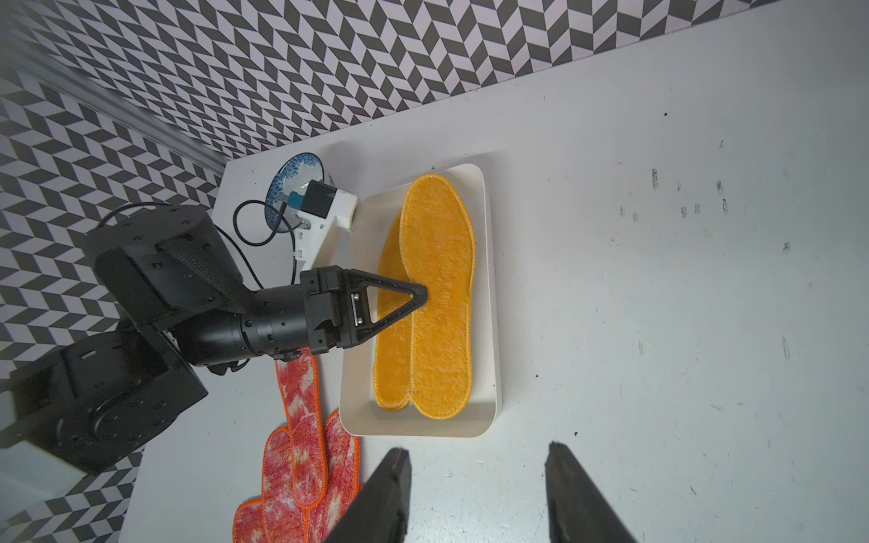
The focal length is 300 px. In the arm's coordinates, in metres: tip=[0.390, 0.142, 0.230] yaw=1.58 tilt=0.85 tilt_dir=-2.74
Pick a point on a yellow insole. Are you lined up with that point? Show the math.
Yellow insole: pixel (436, 229)
Going straight down, the gripper lands at: (547, 409)
Offset right in the picture ~ -0.095 m
Offset up in the picture ~ 0.168 m
Picture right, in the arm's axes = (cos(yaw), sin(yaw)) = (cos(1.58), sin(1.58)) = (-0.009, 1.000)
Picture up, in the arm's axes = (-sin(yaw), cos(yaw)) = (-1.000, -0.009)
Move = offset right * picture right + offset up * picture up = -0.095 * (-0.009, 1.000) + 0.168 * (-1.000, -0.009) = (-0.167, -0.097) m
New position = tip + move = (0.390, 0.142) + (-0.167, -0.097) = (0.223, 0.045) m
Length of the move = sqrt((-0.167)**2 + (-0.097)**2) = 0.193 m
Lined up (within 0.02 m)? 0.193 >= 0.02, so no
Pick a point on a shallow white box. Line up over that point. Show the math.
Shallow white box: pixel (366, 419)
Going straight down, the gripper lands at: (547, 409)
Offset right in the picture ~ -0.198 m
Offset up in the picture ~ -0.018 m
Picture right, in the arm's axes = (cos(yaw), sin(yaw)) = (cos(1.58), sin(1.58)) = (-0.009, 1.000)
Picture up, in the arm's axes = (-sin(yaw), cos(yaw)) = (-1.000, -0.009)
Move = offset right * picture right + offset up * picture up = -0.198 * (-0.009, 1.000) + (-0.018) * (-1.000, -0.009) = (0.020, -0.198) m
New position = tip + move = (0.390, 0.142) + (0.020, -0.198) = (0.410, -0.056) m
Length of the move = sqrt(0.020**2 + (-0.198)**2) = 0.199 m
Lined up before moving (within 0.02 m)? 0.199 >= 0.02, so no
